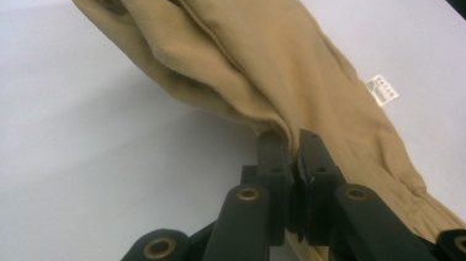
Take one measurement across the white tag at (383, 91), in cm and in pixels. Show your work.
Physical span ≈ 2.6 cm
Edges: (373, 78), (390, 101)
Span in pixels = sqrt((390 - 373)^2 + (101 - 78)^2) = 29 px
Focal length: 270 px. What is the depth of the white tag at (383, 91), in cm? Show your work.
Depth = focal length * physical span / span in pixels = 270 * 2.6 / 29 = 24.2 cm
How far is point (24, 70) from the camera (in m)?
0.142
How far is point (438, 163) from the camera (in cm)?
23.1
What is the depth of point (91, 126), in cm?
14.2
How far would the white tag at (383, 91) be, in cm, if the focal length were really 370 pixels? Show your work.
Depth = focal length * physical span / span in pixels = 370 * 2.6 / 29 = 33.2 cm
